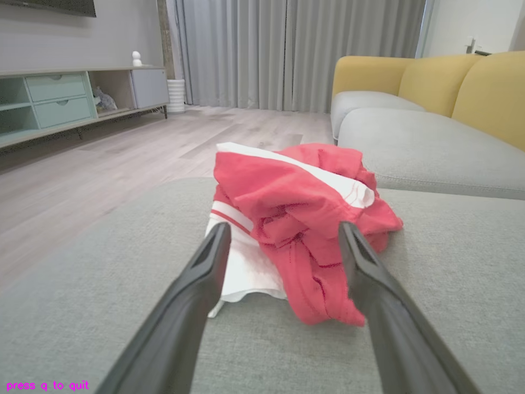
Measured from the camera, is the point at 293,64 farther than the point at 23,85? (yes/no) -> yes
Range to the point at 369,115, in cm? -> 118
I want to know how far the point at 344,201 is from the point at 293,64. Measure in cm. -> 360
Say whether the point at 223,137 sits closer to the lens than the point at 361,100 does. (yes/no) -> no
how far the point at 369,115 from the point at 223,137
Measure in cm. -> 128
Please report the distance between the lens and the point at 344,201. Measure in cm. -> 18
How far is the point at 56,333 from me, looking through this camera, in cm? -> 21
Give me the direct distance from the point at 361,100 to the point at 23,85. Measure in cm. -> 202
